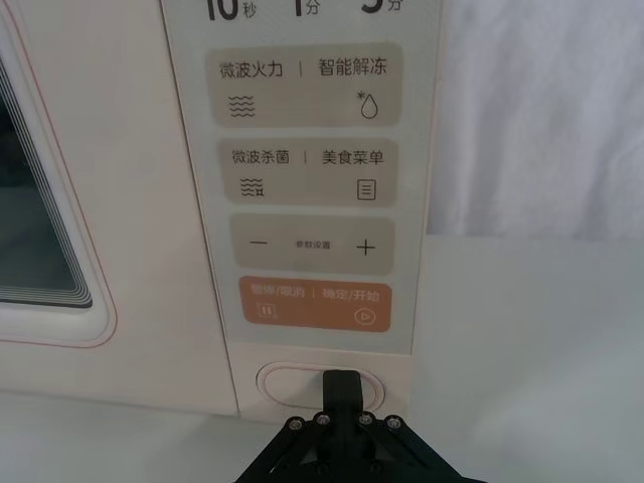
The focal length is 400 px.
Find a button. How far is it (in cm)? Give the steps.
Position in the image: (269, 242)
Opposite edges: (233, 241), (394, 247)
Apparent span = sqrt((394 - 233)^2 + (247 - 241)^2) = 161 px
True span: about 5.8 cm
Depth = focal length * true span / apparent span = 400 * 5.8 / 161 = 14.4 cm
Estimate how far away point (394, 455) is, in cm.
12.5
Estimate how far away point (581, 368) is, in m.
0.235
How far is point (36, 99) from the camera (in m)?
0.133
